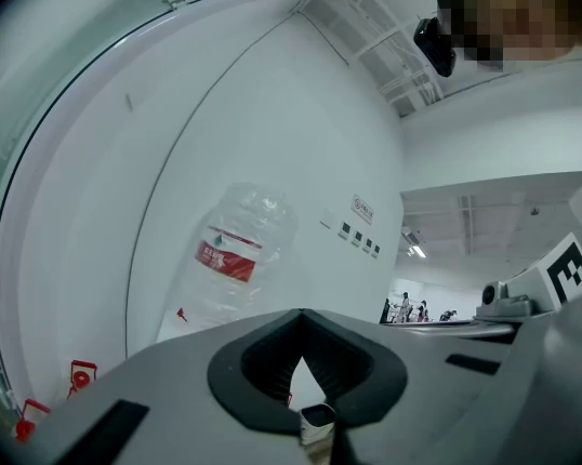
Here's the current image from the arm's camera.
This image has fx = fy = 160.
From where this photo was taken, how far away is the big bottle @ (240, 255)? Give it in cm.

38.2

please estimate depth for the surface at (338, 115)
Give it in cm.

93.1

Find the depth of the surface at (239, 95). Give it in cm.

58.9

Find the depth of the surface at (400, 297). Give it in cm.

486.6

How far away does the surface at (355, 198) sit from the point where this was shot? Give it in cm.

98.7

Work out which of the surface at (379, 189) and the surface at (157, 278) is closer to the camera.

surface at (157, 278)

